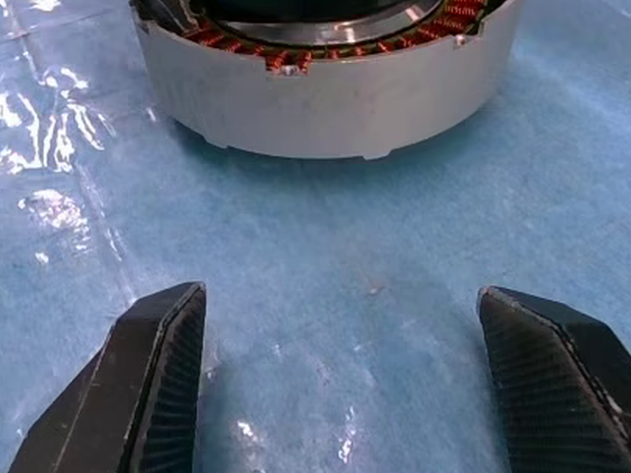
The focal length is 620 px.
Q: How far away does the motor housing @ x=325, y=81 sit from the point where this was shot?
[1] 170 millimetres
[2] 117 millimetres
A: 2
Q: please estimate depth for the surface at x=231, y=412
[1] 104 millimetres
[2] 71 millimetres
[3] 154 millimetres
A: 1
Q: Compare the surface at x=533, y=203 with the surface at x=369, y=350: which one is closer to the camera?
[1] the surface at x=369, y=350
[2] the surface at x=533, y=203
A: 1
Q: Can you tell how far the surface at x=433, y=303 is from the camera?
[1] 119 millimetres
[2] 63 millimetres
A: 1
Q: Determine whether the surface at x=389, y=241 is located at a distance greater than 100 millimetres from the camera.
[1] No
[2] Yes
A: 2
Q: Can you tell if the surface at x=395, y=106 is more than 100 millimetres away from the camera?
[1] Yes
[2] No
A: 1
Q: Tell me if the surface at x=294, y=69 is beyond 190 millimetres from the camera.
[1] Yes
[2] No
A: 2
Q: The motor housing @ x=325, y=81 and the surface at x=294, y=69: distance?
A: 6 millimetres
